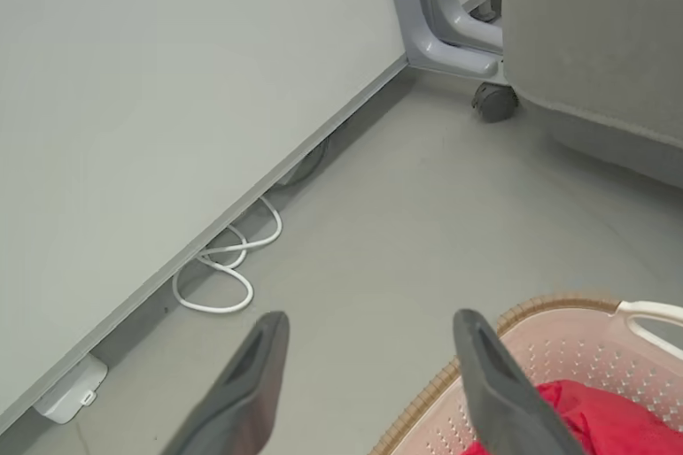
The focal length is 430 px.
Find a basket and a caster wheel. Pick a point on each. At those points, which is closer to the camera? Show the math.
Basket: at (574, 337), depth ≈ 32.7 cm
Caster wheel: at (495, 98), depth ≈ 63.8 cm
Comparison: 32.7 < 63.8
Closer: basket
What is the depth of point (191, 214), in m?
0.559
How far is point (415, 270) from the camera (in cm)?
55.1
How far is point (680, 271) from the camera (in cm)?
45.7
